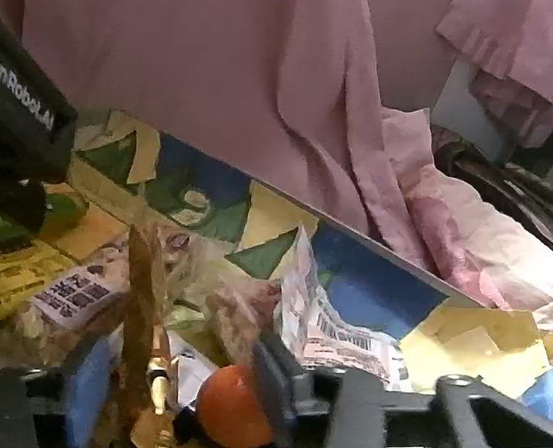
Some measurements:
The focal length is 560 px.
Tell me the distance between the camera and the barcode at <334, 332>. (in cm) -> In camera coordinates, the barcode at <334, 332> has a depth of 27.7 centimetres.
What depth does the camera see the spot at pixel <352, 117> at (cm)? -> The photo places the spot at pixel <352, 117> at a depth of 48.3 centimetres.
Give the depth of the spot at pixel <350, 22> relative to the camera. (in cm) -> From where the picture was taken, the spot at pixel <350, 22> is about 45.1 centimetres away.
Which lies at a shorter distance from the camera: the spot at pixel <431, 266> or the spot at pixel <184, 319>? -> The spot at pixel <431, 266> and the spot at pixel <184, 319> differ in depth, and the closer of them is the spot at pixel <184, 319>.
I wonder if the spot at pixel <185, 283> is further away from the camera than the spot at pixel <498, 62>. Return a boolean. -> false
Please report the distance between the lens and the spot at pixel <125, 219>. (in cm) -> The spot at pixel <125, 219> appears at a camera distance of 34.0 centimetres.
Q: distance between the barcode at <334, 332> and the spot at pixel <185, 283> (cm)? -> Measured point to point, the barcode at <334, 332> and the spot at pixel <185, 283> are 7.8 centimetres apart.
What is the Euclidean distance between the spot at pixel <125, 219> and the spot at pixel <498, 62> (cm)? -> The Euclidean distance from the spot at pixel <125, 219> to the spot at pixel <498, 62> measures 54.7 centimetres.
